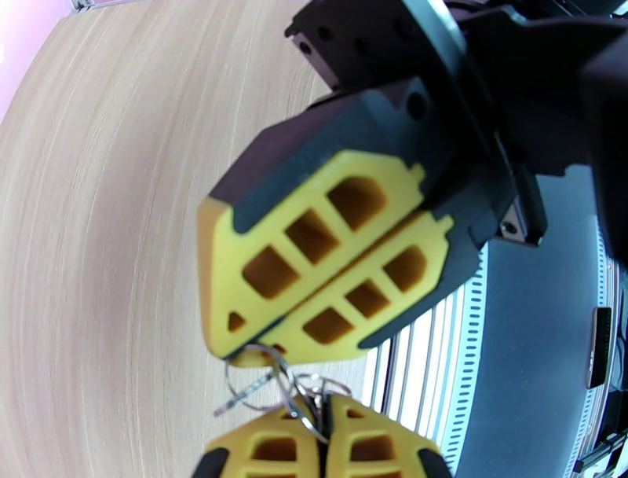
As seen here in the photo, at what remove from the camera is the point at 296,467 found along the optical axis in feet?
0.185

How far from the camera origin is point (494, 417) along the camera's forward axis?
0.382 meters

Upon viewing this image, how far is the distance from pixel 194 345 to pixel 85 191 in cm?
25.1

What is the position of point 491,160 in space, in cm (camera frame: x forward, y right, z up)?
(7.2, 4.2, 2.1)

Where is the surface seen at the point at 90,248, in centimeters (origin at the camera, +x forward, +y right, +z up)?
(33.7, -29.2, -0.4)

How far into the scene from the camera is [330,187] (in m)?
0.058

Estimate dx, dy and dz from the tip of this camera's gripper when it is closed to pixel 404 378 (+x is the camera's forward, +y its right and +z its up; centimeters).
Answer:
(28.7, 10.0, -11.5)

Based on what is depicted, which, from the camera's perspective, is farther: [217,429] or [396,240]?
[217,429]

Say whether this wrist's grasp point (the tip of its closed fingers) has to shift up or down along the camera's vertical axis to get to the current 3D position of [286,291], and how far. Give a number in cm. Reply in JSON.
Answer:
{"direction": "up", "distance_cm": 3.9}

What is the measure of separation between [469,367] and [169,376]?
382 mm

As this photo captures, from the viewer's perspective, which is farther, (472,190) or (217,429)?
(217,429)

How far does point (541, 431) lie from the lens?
0.390m

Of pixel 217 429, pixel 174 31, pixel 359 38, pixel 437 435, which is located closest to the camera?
pixel 359 38

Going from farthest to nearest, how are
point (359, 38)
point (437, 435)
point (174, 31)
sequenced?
point (174, 31), point (437, 435), point (359, 38)

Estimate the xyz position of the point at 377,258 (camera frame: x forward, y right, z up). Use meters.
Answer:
(0.070, 0.012, -0.003)

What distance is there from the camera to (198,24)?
1.356ft

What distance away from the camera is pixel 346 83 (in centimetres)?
8.4

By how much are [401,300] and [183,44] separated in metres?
0.517

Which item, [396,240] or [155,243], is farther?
[155,243]

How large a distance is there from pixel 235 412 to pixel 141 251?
0.218 m

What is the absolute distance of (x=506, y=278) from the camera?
16.64 inches

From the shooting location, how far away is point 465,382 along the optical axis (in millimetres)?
385

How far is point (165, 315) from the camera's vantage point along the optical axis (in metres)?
0.343

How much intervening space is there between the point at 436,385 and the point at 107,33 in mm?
779

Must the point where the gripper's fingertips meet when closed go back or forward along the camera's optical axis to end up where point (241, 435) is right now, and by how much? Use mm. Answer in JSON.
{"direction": "back", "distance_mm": 25}

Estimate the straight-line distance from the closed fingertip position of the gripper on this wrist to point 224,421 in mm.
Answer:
312

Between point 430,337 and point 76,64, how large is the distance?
0.713 meters
